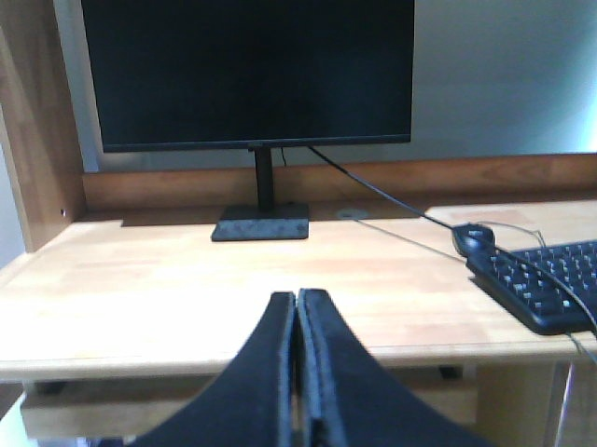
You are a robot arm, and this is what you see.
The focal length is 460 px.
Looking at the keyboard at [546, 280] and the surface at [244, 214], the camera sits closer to the keyboard at [546, 280].
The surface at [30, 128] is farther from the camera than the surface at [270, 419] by 730 millimeters.
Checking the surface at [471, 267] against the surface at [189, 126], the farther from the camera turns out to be the surface at [189, 126].
